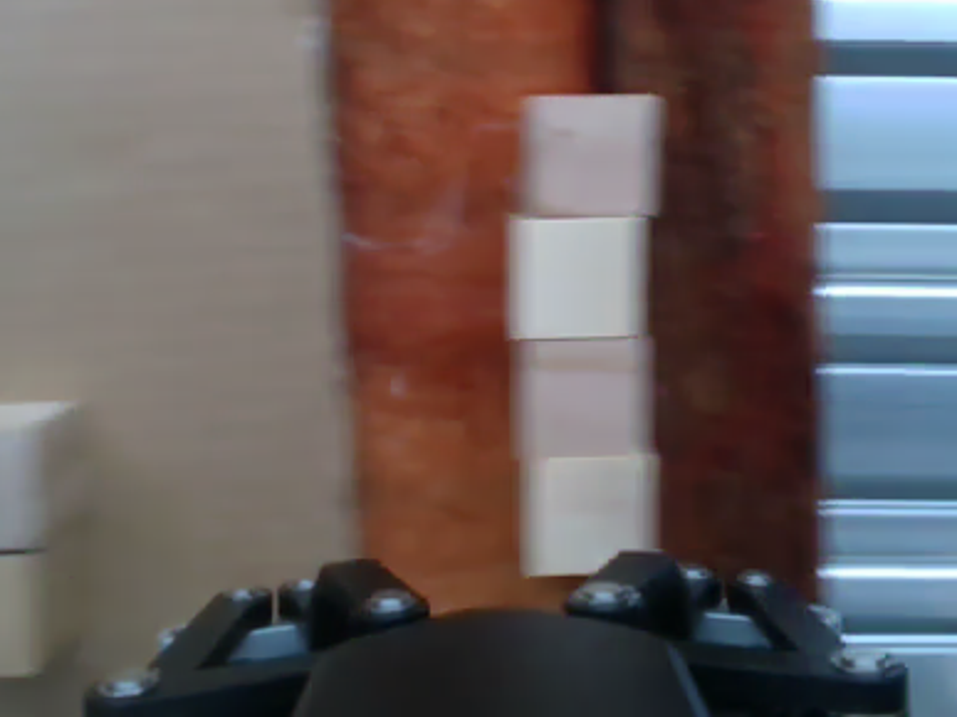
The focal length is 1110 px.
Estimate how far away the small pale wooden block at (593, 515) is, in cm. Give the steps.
Actual size ≈ 3.3 cm
Edge pixels: (523, 515), (654, 515)
Size in pixels = 654 − 523 = 131 px
Distance = focal length × actual size / size in pixels = 1110 × 3.3 / 131 = 28.0 cm
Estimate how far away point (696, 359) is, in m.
0.306
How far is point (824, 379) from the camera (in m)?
0.309
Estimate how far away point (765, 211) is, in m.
0.302
